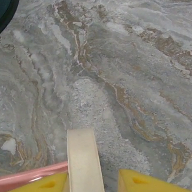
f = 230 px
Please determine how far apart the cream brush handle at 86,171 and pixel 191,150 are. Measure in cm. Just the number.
14
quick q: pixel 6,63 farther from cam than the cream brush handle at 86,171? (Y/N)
Y
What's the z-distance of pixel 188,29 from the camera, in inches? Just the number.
12
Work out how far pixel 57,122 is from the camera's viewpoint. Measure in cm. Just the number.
29
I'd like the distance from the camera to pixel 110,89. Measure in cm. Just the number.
30
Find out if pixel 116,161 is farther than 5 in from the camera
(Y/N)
Y
